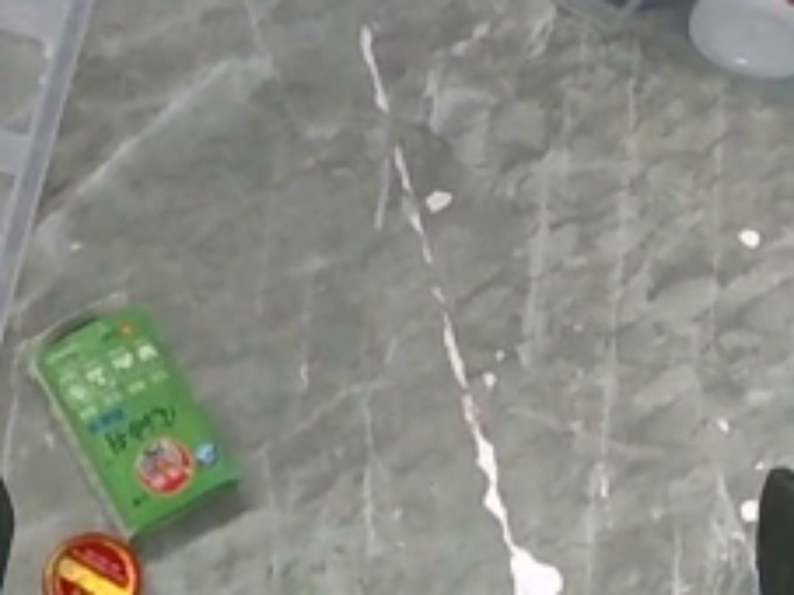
* **the green packet depth:** 37cm.
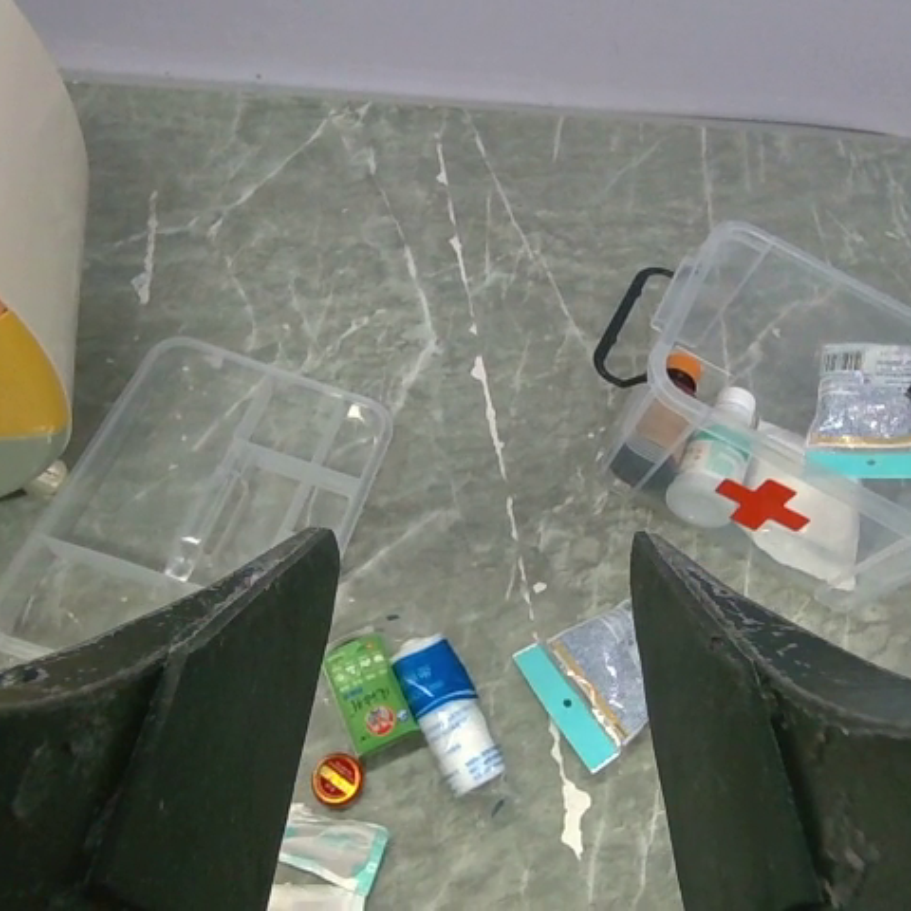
* **the red cross label depth:** 45cm.
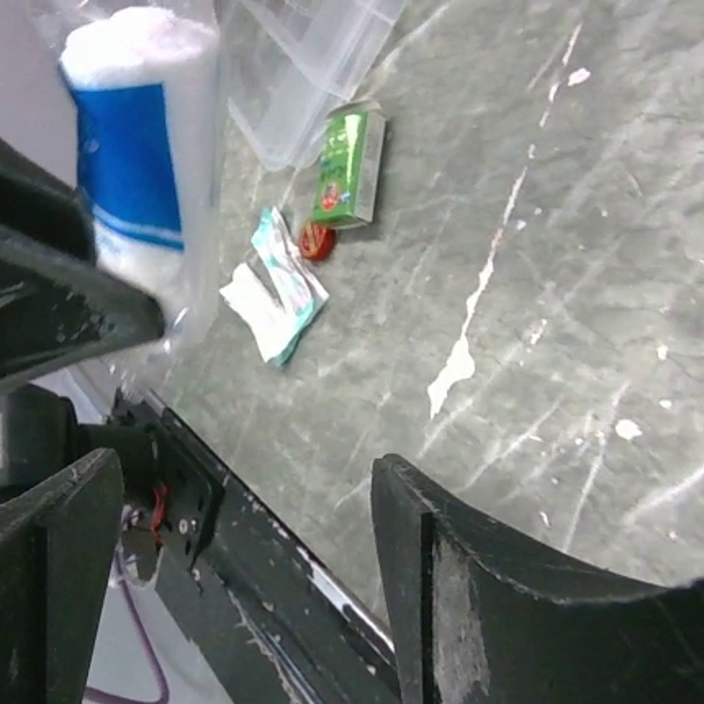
* **the green medicine carton depth:** 33cm.
